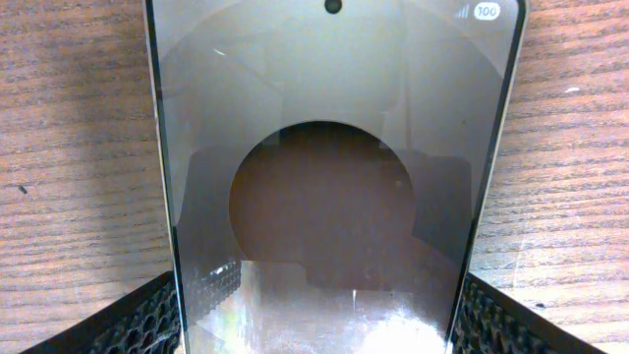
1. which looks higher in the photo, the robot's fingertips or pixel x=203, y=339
the robot's fingertips
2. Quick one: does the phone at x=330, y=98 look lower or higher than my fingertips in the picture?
higher
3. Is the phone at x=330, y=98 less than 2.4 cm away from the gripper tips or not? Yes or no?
no
